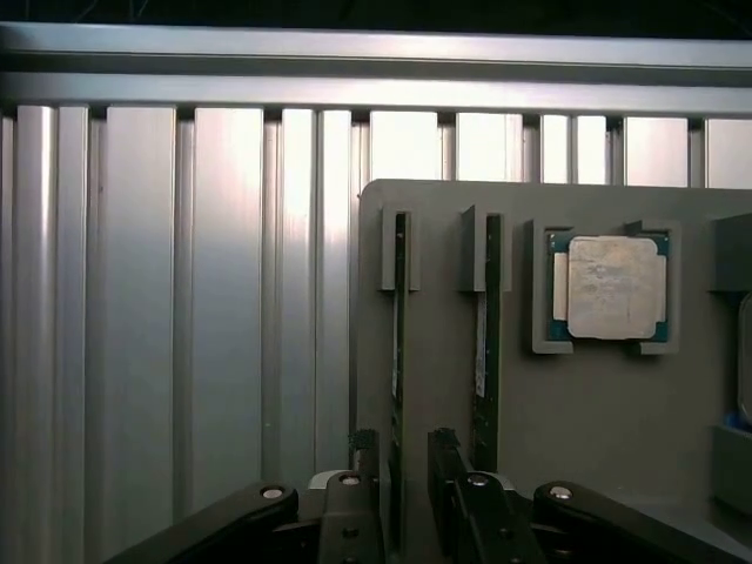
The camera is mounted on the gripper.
[request] Not the length, the width: how wide is the square silver processor near column 615, row 296? (in m) Leave out the unit.
[reply] 0.04
[request] Compute the norm of the vector from the square silver processor near column 615, row 296 to the grey parts holder near column 612, row 420. (in m) Leave out the unit.
[reply] 0.06
